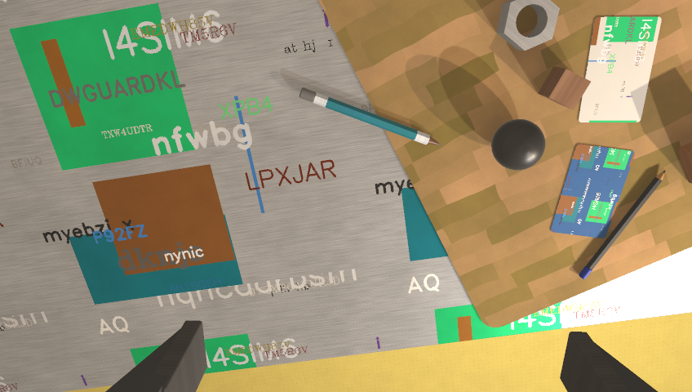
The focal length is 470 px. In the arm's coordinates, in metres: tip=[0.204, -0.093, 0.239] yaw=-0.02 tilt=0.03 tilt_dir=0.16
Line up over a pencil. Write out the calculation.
Pencil: pixel (366, 117)
Spot straight below the gripper: (360, 132)
Offset right in the picture ≈ 0.005 m
Offset up in the picture ≈ 0.015 m
Picture right, in the arm's axes = (cos(yaw), sin(yaw)) = (cos(-0.02), sin(-0.02)) = (1.000, -0.020)
Picture up, in the arm's axes = (-sin(yaw), cos(yaw)) = (0.020, 1.000)
Move = offset right * picture right + offset up * picture up = 0.005 * (1.000, -0.020) + 0.015 * (0.020, 1.000) = (0.005, 0.015) m
Target = tip + move = (0.204, -0.093) + (0.005, 0.015) = (0.209, -0.078) m
Length of the move = sqrt(0.005^2 + 0.015^2) = 0.016 m
Already lined up (within 0.02 m)? 0.016 < 0.02, so yes
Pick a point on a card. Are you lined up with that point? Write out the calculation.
Card: pixel (592, 190)
Spot straight below the gripper: (360, 132)
Offset right in the picture ≈ 0.213 m
Offset up in the picture ≈ -0.051 m
Picture right, in the arm's axes = (cos(yaw), sin(yaw)) = (cos(-0.02), sin(-0.02)) = (1.000, -0.020)
Picture up, in the arm's axes = (-sin(yaw), cos(yaw)) = (0.020, 1.000)
Move = offset right * picture right + offset up * picture up = 0.213 * (1.000, -0.020) + (-0.051) * (0.020, 1.000) = (0.212, -0.055) m
Target = tip + move = (0.204, -0.093) + (0.212, -0.055) = (0.416, -0.148) m
Length of the move = sqrt(0.212^2 + (-0.055)^2) = 0.219 m
Lined up (within 0.02 m)? 0.219 >= 0.02, so no
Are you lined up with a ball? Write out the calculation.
Ball: pixel (518, 144)
Spot straight below the gripper: (360, 132)
Offset right in the picture ≈ 0.125 m
Offset up in the picture ≈ 0.001 m
Picture right, in the arm's axes = (cos(yaw), sin(yaw)) = (cos(-0.02), sin(-0.02)) = (1.000, -0.020)
Picture up, in the arm's axes = (-sin(yaw), cos(yaw)) = (0.020, 1.000)
Move = offset right * picture right + offset up * picture up = 0.125 * (1.000, -0.020) + 0.001 * (0.020, 1.000) = (0.125, -0.002) m
Target = tip + move = (0.204, -0.093) + (0.125, -0.002) = (0.329, -0.095) m
Length of the move = sqrt(0.125^2 + (-0.002)^2) = 0.125 m
Lined up (within 0.02 m)? 0.125 >= 0.02, so no
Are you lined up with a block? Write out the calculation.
Block: pixel (564, 87)
Spot straight below the gripper: (360, 132)
Offset right in the picture ≈ 0.162 m
Offset up in the picture ≈ 0.044 m
Picture right, in the arm's axes = (cos(yaw), sin(yaw)) = (cos(-0.02), sin(-0.02)) = (1.000, -0.020)
Picture up, in the arm's axes = (-sin(yaw), cos(yaw)) = (0.020, 1.000)
Move = offset right * picture right + offset up * picture up = 0.162 * (1.000, -0.020) + 0.044 * (0.020, 1.000) = (0.163, 0.041) m
Target = tip + move = (0.204, -0.093) + (0.163, 0.041) = (0.367, -0.052) m
Length of the move = sqrt(0.163^2 + 0.041^2) = 0.168 m
Lined up (within 0.02 m)? 0.168 >= 0.02, so no
